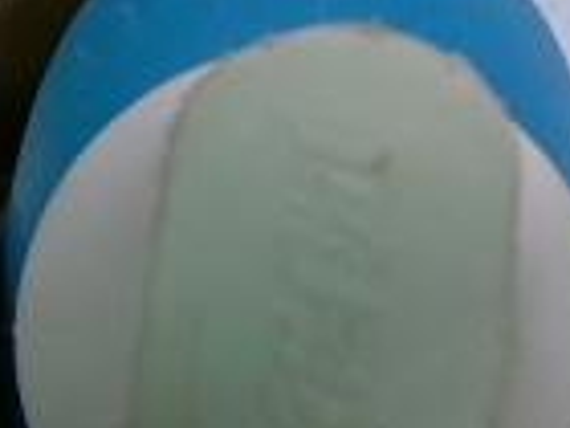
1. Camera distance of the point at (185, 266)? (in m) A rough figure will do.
Roughly 0.06m.
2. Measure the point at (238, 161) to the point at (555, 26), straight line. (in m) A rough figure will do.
Around 0.27m.
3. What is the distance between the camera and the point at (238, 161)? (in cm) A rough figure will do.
The point at (238, 161) sits about 6cm away.
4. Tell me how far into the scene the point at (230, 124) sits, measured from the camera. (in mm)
It's roughly 64mm from the lens.
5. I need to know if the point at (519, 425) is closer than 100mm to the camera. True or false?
true
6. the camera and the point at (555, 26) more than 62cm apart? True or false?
false
